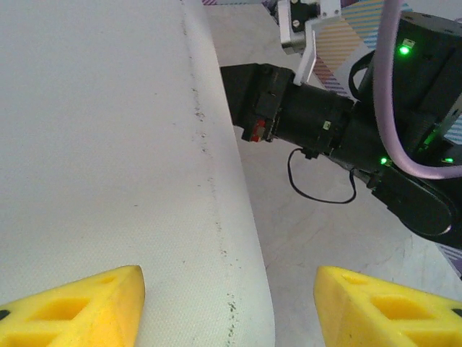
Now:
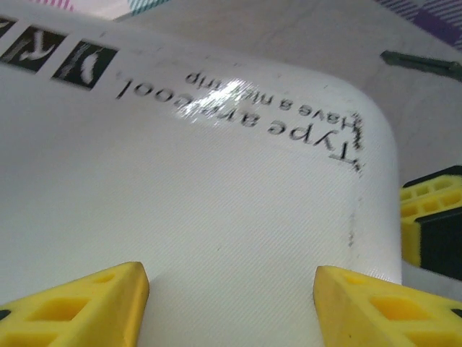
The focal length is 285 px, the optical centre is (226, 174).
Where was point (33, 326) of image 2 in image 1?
on the gripper
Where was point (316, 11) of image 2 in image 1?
hidden
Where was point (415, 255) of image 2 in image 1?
out of view
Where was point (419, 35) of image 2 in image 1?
hidden
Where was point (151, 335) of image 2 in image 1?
moved
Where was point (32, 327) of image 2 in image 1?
on the gripper
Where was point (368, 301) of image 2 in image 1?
on the gripper
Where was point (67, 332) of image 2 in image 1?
on the gripper
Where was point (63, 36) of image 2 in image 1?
out of view
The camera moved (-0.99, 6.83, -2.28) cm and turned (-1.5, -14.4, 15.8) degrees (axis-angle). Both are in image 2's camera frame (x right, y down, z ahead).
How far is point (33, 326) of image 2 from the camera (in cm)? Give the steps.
In image 1: it moves with the camera, so can't triangulate
Estimated depth ≈ 5.8 cm
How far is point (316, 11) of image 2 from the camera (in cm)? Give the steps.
In image 1: hidden, so can't triangulate
Estimated depth ≈ 50.2 cm
